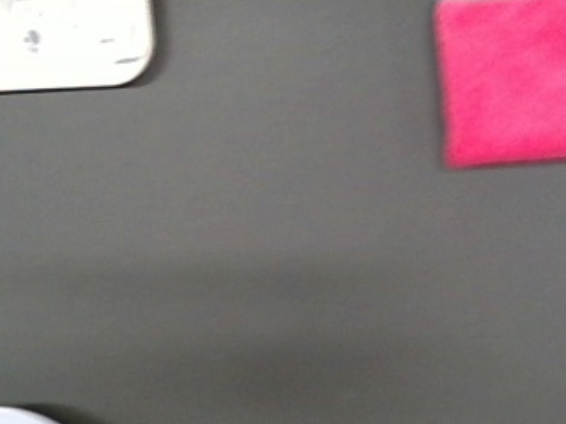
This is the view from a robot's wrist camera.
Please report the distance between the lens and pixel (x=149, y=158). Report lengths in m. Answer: 0.547 m
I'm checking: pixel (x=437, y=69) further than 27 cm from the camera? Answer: yes
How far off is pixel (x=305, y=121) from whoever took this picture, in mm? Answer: 504 mm
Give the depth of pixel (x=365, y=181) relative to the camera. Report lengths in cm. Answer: 49.8 cm
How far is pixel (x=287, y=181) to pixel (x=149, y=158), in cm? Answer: 11.4 cm
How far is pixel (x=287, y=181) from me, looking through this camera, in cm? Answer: 51.6 cm
